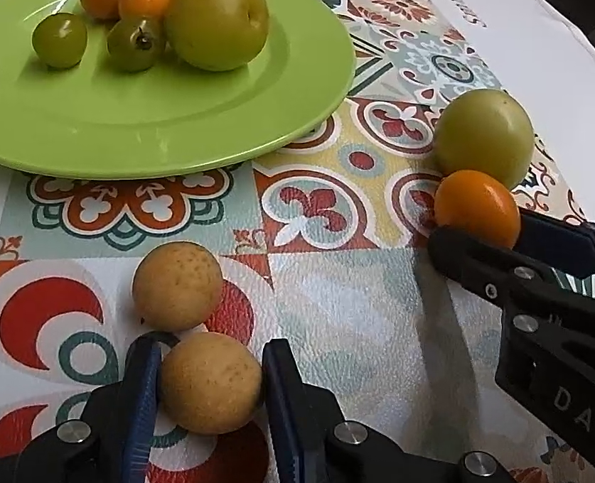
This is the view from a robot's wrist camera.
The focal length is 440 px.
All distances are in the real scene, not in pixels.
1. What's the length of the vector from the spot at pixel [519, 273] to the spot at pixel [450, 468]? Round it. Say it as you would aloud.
Seven centimetres
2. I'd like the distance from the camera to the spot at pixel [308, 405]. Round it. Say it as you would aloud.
Nine centimetres
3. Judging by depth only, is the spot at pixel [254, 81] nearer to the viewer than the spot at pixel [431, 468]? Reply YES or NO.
NO
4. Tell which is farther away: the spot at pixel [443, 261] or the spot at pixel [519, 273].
The spot at pixel [443, 261]
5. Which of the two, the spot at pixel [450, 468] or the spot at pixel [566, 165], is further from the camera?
The spot at pixel [566, 165]
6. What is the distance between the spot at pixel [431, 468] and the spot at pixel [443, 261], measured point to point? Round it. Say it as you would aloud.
Ten centimetres
